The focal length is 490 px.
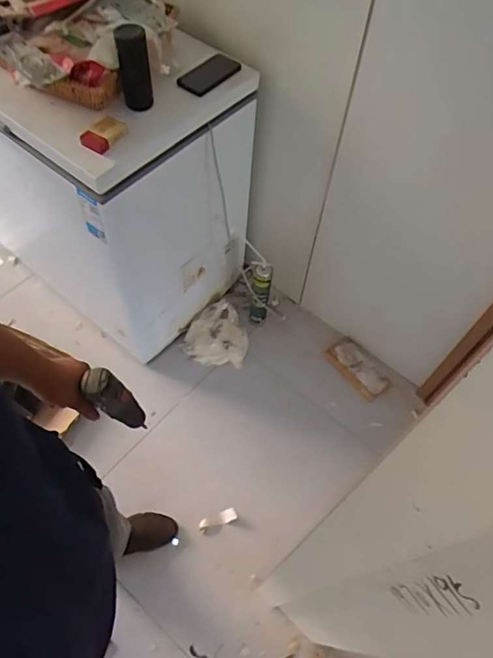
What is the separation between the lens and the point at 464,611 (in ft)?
1.25

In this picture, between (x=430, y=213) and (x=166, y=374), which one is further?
(x=166, y=374)

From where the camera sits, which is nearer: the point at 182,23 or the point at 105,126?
the point at 105,126

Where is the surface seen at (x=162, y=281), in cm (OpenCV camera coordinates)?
(-26.7, -15.3, 157.2)

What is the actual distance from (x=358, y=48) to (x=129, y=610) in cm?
147.2

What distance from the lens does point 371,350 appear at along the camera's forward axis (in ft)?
6.16

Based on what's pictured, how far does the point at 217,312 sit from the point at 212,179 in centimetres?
57.2

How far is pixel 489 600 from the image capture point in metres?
0.34

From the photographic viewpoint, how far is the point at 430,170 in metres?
1.22

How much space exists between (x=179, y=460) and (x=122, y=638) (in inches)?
19.34

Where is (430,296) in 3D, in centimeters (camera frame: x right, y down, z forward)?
(60.4, -10.8, 162.0)

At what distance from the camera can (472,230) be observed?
135.1cm

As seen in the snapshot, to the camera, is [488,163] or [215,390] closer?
[488,163]

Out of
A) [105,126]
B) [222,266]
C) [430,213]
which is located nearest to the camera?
[105,126]

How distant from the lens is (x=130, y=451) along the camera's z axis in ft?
5.11

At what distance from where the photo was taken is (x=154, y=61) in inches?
45.40

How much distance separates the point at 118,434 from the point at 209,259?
63.6 centimetres

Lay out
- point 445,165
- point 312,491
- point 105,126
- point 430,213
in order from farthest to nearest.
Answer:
point 312,491 > point 430,213 > point 445,165 > point 105,126

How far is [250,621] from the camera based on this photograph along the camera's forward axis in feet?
4.45

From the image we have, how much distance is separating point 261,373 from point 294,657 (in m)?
0.85

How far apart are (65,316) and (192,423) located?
64.7 cm

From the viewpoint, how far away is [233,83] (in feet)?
4.01

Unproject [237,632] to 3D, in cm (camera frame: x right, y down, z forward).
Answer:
(-2.6, 82.3, 133.9)
